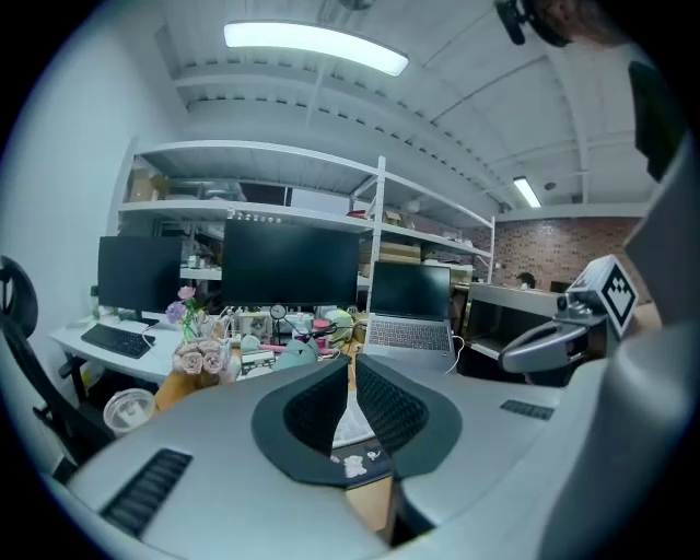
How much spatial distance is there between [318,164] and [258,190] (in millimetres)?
2713

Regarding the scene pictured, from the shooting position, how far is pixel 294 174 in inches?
47.96

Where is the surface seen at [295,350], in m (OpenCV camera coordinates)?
(-0.188, 0.252, 0.511)

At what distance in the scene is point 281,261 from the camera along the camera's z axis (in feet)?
2.145

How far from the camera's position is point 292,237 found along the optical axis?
664 mm

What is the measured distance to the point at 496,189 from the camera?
2.092 m

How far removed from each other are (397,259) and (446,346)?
824 mm

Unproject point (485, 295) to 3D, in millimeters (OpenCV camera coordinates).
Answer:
(610, 91, 630)

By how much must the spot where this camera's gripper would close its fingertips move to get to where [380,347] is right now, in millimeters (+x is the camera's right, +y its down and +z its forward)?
(100, 219, 484)

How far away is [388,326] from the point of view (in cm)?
65.1

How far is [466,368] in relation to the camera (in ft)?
2.374

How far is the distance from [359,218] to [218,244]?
6.480 ft

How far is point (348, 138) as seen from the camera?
5.082 feet

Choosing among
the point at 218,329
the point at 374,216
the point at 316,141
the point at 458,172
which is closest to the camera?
the point at 218,329

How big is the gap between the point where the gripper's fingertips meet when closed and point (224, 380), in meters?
0.520

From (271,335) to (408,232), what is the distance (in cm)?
116.2

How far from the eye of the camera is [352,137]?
156.0 centimetres

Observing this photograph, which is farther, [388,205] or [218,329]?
[388,205]

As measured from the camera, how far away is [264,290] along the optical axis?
634mm

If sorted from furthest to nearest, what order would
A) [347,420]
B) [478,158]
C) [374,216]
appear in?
[478,158] → [374,216] → [347,420]

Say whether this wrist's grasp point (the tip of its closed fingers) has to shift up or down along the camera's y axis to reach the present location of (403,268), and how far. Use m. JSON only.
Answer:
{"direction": "up", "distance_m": 0.088}

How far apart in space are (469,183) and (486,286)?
2.918 m

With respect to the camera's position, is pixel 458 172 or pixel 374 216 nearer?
pixel 374 216

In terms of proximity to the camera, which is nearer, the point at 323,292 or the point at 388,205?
the point at 323,292

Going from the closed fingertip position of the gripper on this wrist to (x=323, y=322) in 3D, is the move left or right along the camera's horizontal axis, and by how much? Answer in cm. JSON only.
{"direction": "left", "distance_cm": 13.0}

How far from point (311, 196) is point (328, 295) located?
3603 millimetres

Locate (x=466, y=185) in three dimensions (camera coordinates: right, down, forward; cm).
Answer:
(204.0, -161.8, 235.7)
